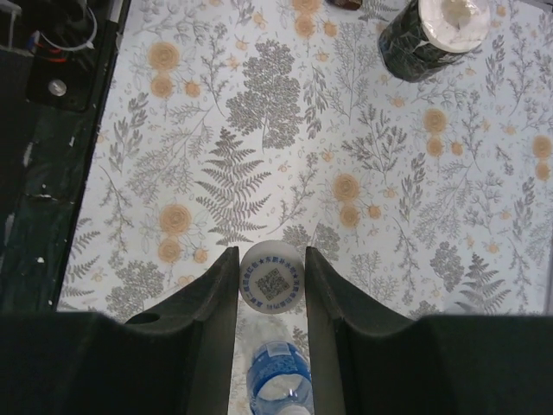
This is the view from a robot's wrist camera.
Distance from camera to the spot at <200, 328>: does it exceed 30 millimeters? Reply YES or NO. YES
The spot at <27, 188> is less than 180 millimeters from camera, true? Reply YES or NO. NO
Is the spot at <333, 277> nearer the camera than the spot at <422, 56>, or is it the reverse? The spot at <333, 277>, it seems.
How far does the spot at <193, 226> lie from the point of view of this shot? I'd say 441 millimeters.
